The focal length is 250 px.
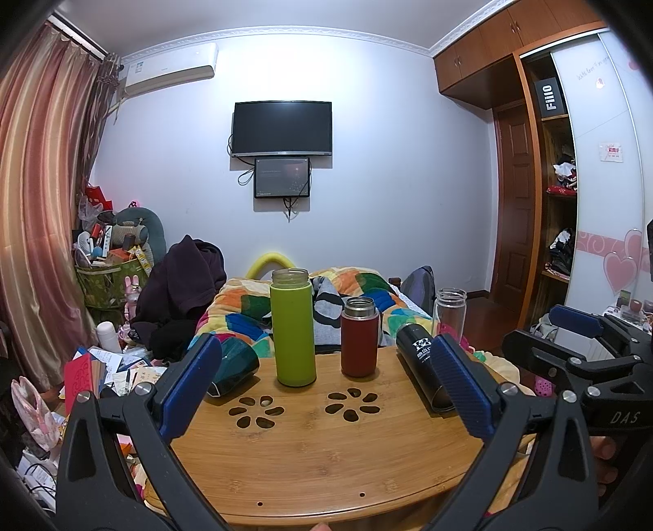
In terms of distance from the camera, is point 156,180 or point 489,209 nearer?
point 156,180

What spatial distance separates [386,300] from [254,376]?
26.99 inches

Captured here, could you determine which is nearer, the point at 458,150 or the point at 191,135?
the point at 191,135

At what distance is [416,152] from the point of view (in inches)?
75.60

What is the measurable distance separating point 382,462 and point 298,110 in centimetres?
197.8

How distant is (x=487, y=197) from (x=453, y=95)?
3.637 feet

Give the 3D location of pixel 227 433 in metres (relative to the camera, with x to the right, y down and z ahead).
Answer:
(-0.126, 0.215, 0.246)

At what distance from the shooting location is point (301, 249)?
1931mm

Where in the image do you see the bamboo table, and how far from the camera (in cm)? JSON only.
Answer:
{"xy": [318, 458], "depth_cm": 21.9}

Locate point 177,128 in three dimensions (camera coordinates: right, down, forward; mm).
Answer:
(-1179, -1067, 1516)

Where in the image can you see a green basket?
(104,282)

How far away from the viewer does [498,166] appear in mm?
2007

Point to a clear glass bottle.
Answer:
(449, 315)

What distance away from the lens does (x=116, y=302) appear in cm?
124.4

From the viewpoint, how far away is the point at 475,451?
0.191 m

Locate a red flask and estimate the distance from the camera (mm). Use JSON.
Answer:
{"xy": [359, 337], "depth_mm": 373}

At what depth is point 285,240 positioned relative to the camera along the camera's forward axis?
6.207 feet

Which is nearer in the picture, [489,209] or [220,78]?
[220,78]

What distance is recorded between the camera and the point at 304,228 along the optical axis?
1.899 meters

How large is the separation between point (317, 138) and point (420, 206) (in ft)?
3.425

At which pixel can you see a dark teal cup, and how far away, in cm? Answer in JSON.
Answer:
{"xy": [235, 366], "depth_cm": 33.7}

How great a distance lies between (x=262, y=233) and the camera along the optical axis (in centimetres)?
184.8

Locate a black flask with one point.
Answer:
[425,366]
